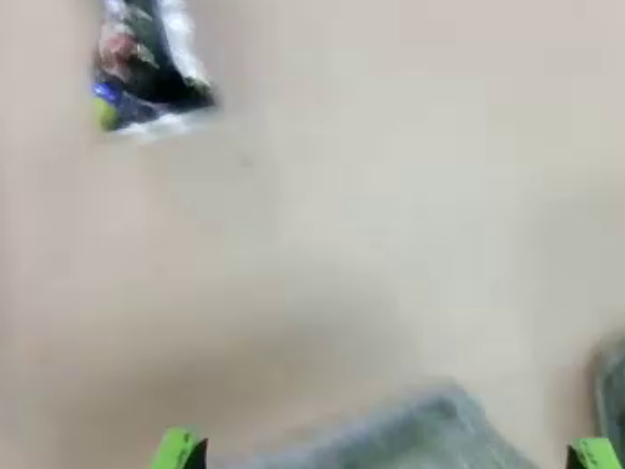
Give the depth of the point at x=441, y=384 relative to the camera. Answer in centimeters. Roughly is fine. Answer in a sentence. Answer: From where the picture was taken, the point at x=441, y=384 is about 32 cm away.
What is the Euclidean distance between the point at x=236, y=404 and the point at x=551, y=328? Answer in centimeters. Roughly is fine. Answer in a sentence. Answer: The estimated distance from the point at x=551, y=328 to the point at x=236, y=404 is 17 cm.
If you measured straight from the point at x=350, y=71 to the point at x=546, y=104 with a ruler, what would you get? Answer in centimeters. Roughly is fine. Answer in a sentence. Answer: The distance of the point at x=350, y=71 from the point at x=546, y=104 is about 11 cm.
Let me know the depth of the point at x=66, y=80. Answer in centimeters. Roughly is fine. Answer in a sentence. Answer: The depth of the point at x=66, y=80 is 29 cm.
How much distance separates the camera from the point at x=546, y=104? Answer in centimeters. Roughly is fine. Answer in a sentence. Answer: Looking through the camera, the point at x=546, y=104 is about 33 cm away.
